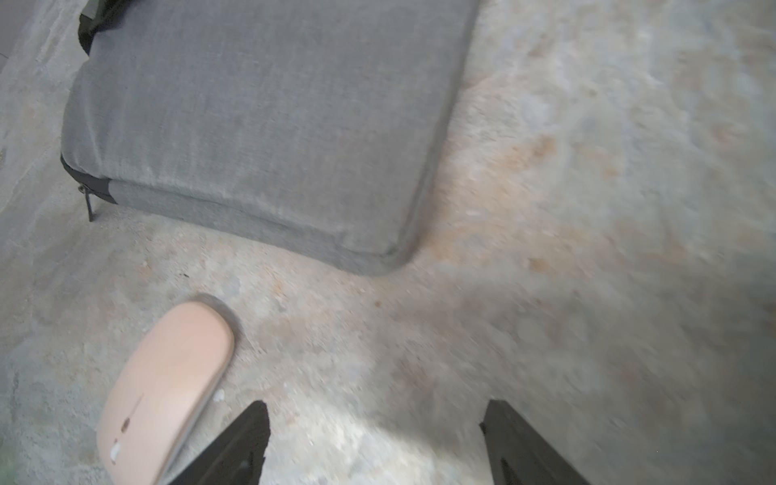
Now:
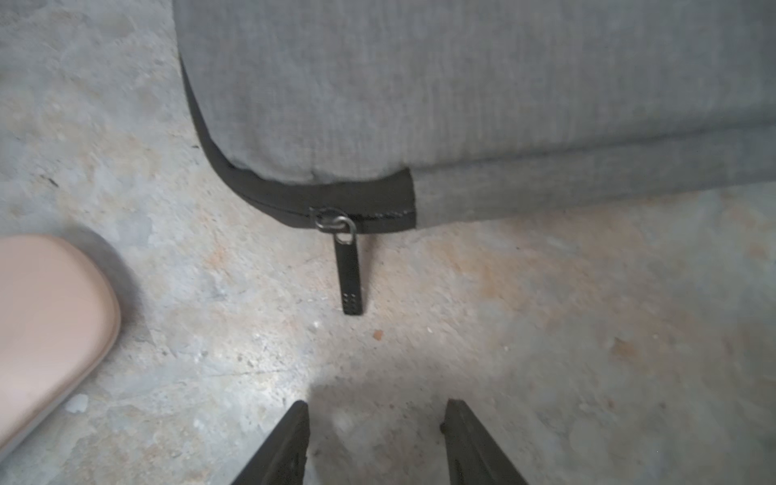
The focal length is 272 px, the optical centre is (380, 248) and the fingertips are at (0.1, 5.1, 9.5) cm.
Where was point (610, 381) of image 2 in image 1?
[534, 287]
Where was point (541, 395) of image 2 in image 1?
[490, 310]
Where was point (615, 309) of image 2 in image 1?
[523, 240]
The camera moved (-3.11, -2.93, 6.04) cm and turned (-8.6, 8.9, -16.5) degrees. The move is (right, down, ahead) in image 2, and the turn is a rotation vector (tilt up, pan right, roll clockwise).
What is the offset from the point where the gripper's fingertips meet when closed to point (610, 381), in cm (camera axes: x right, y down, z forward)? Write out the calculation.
In image 1: (534, 287)
Lens distortion: small
Corrected for the turn = (534, 287) rotated by (8.6, -8.9, 16.5) degrees = (470, 278)
Shift in x = 470 - 610 = -140 px
Pixels from centre = 470 - 380 = 90 px
Depth = (focal length * move right - pixels from centre * move ahead) / shift = (272 * (-3.11) - 90 * 6.04) / (-140) = (-845.92 - 543.6) / (-140) = -1389.52 / (-140) = 9.9 cm
Right of the camera ≈ 8.4 cm
Down from the camera ≈ 4.5 cm
Offset = (right, down, depth) - fingertips = (8.4, 4.5, 9.9) - (0.1, 5.1, 9.5) = (8.3, -0.6, 0.4) cm
Is that point where the fingertips would close? no
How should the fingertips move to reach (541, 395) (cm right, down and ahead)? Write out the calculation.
In image 1: (490, 310)
Lens distortion: small
Corrected for the turn = (490, 310) rotated by (8.6, -8.9, 16.5) degrees = (427, 288)
Shift in x = 427 - 541 = -114 px
Pixels from centre = 427 - 380 = 47 px
Depth = (focal length * move right - pixels from centre * move ahead) / shift = (272 * (-3.11) - 47 * 6.04) / (-114) = (-845.92 - 283.88) / (-114) = -1129.8 / (-114) = 9.9 cm
Right of the camera ≈ 5.9 cm
Down from the camera ≈ 5.0 cm
Offset = (right, down, depth) - fingertips = (5.9, 5.0, 9.9) - (0.1, 5.1, 9.5) = (5.8, -0.1, 0.4) cm
Is that point where the fingertips would close? no
